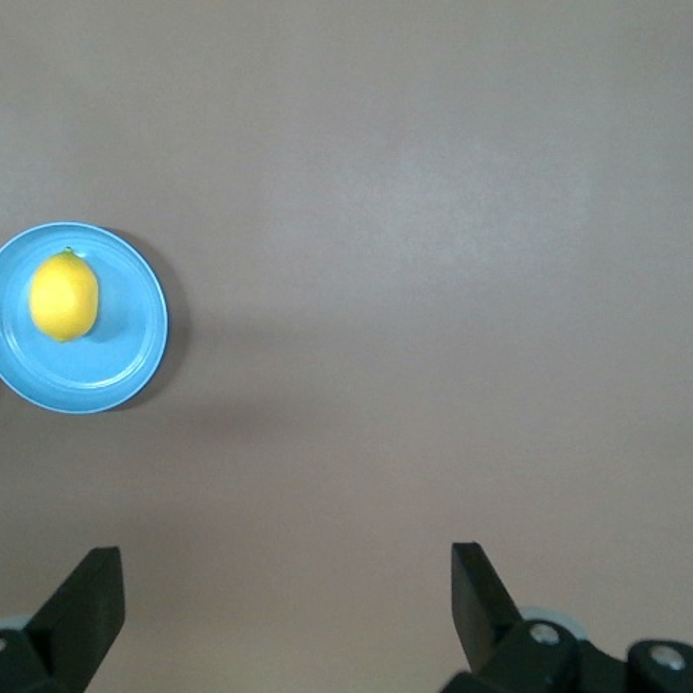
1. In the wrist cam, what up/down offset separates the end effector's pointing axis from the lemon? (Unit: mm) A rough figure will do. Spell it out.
up by seventy-five millimetres
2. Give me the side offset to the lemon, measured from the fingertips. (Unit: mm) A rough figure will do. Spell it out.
left by two hundred thirty-three millimetres
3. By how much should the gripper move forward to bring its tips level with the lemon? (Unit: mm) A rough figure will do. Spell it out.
three hundred seventy-seven millimetres
